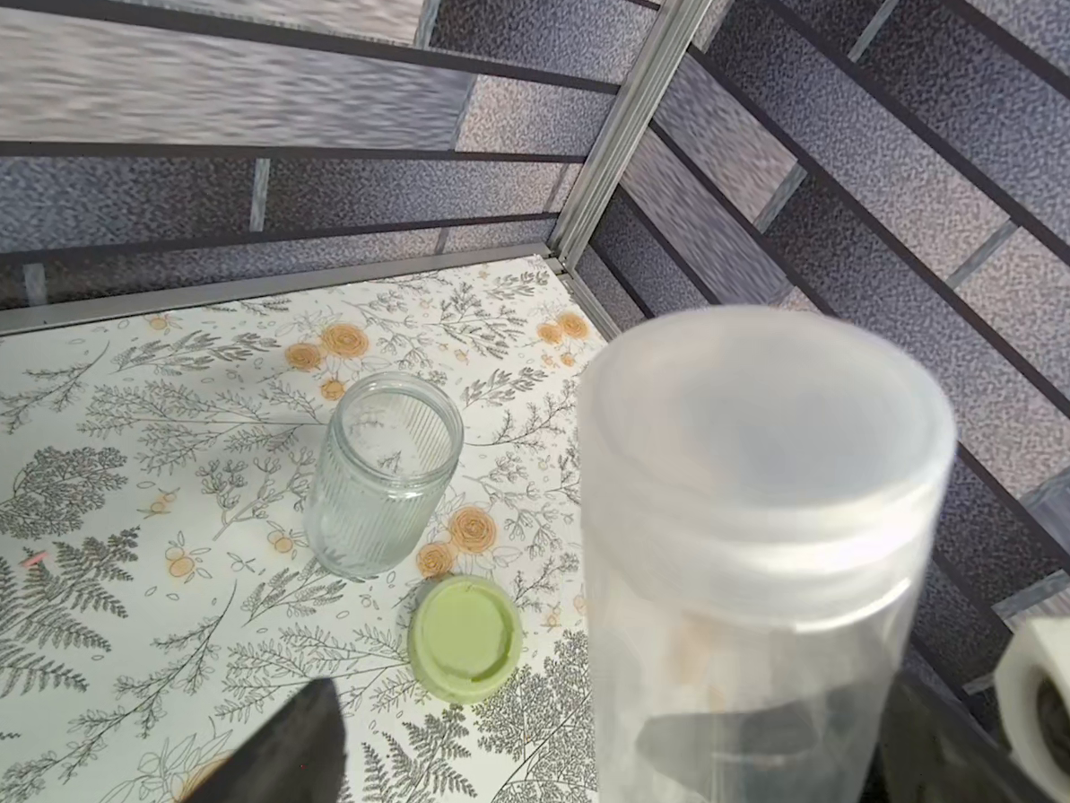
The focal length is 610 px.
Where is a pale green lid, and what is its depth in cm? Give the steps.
Position in the image: (466, 632)
Opposite edges: (410, 625), (519, 653)
Apparent span = √((519 - 410)² + (653 - 625)²) = 113 px
Real span ≈ 7.9 cm
Depth = focal length × real span / apparent span = 610 × 7.9 / 113 = 42.6 cm
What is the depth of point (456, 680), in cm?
40.1
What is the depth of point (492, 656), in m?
0.43
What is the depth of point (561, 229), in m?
0.83
